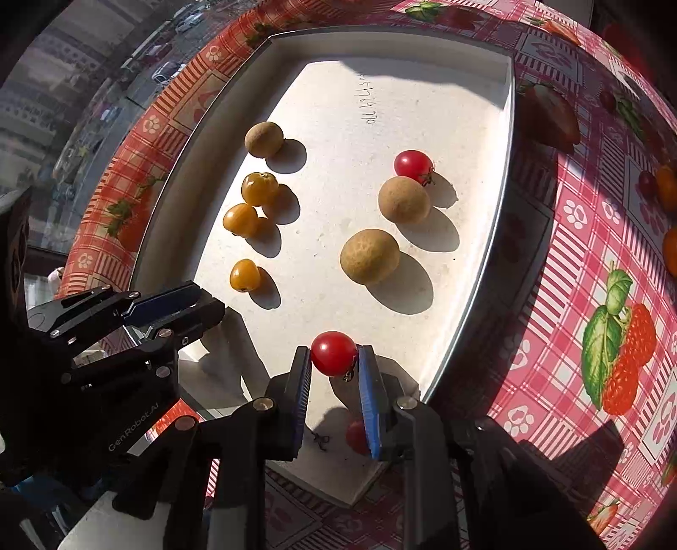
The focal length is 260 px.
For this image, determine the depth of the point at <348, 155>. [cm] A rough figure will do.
~14 cm
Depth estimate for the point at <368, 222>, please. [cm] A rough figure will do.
~14 cm
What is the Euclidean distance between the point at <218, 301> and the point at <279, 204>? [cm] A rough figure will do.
~7 cm
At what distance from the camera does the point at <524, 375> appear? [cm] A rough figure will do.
~10 cm
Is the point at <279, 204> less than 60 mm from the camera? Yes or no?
no
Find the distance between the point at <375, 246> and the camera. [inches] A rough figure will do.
~4 in
